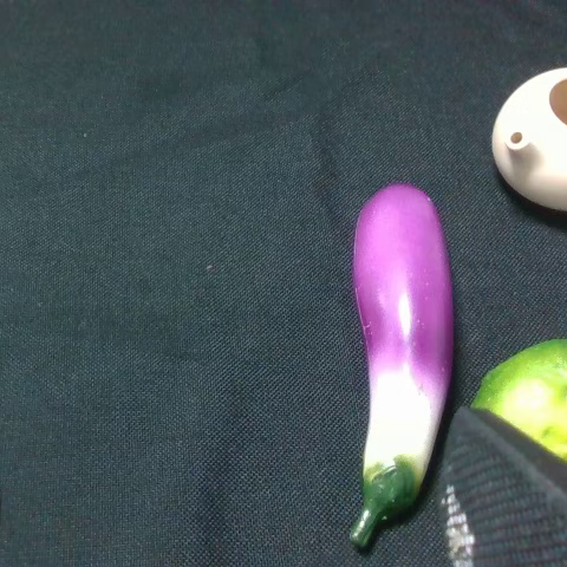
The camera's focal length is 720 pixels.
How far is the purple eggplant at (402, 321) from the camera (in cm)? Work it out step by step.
Actual span ≈ 17.8 cm
Edges: (401, 512), (404, 186)
Span in pixels = √((404 − 401)² + (512 − 186)²) = 326 px
Distance = focal length × actual span ÷ span in pixels = 720 × 17.8 ÷ 326 = 39.3 cm
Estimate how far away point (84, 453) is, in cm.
36.5
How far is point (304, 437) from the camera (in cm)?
36.6
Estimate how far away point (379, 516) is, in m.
0.335
